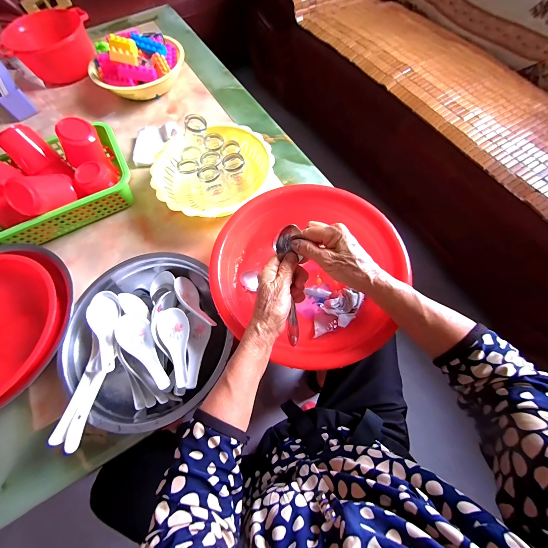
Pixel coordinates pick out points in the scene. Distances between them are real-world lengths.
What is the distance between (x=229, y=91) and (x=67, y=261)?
23.97 inches

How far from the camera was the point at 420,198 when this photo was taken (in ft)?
2.663

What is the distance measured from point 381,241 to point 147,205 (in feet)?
1.649

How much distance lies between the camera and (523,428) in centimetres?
21.4

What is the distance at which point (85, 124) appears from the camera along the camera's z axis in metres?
0.473

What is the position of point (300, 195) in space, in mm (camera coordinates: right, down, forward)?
(49, -144, 442)

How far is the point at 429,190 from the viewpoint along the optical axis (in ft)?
2.560

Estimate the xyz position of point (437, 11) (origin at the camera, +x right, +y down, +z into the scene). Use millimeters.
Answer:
(611, -982, 895)

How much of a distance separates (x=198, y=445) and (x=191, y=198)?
0.467 m

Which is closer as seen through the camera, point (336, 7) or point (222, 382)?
point (222, 382)

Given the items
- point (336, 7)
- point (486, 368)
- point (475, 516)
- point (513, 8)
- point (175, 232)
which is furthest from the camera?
point (336, 7)

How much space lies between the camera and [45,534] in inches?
42.51

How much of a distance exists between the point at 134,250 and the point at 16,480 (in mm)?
395

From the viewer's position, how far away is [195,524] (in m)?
0.212

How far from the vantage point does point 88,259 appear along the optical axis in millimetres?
496

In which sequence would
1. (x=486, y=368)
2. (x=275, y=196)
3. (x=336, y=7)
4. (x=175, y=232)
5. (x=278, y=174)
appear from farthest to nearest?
(x=336, y=7)
(x=278, y=174)
(x=175, y=232)
(x=275, y=196)
(x=486, y=368)

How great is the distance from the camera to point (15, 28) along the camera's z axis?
67.8 cm

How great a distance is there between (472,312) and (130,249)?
41.52 inches

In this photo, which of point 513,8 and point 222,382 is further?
point 513,8

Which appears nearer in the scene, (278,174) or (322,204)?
(322,204)

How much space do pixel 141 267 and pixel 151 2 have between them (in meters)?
1.534

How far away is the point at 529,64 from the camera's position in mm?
773

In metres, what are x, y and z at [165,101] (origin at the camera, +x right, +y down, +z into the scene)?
(-0.313, -0.497, 0.688)
